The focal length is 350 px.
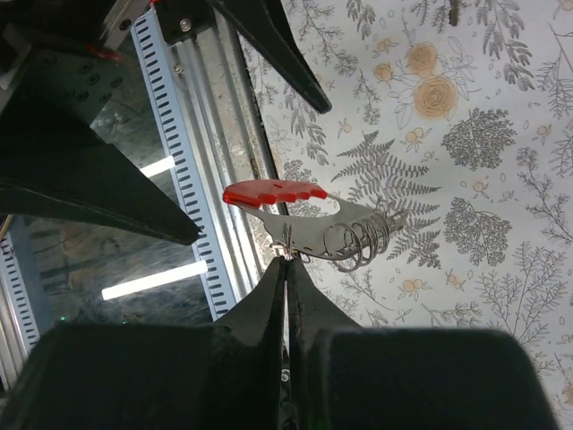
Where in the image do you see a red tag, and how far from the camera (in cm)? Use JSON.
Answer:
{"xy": [273, 191], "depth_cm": 20.4}

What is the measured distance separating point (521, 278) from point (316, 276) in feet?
0.67

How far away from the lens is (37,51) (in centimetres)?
11.9

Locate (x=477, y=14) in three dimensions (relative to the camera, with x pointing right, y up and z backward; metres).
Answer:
(0.177, 0.192, -0.326)

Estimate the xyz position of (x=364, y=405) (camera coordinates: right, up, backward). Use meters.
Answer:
(0.006, -0.016, -0.030)

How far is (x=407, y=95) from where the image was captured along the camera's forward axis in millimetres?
353

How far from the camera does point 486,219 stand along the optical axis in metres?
0.34

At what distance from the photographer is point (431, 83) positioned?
34.4cm

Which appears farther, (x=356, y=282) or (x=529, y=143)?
(x=356, y=282)

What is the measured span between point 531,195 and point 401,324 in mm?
180

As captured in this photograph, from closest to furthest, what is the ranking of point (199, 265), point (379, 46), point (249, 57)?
point (379, 46) → point (249, 57) → point (199, 265)

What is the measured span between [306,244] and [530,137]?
11.27 inches

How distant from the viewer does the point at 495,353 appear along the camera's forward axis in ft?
0.11

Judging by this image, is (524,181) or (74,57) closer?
(74,57)

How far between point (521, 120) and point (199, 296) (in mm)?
409

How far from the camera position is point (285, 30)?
0.15 metres

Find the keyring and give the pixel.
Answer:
(333, 229)

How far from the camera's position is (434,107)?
346mm

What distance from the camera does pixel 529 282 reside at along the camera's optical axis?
1.098 feet
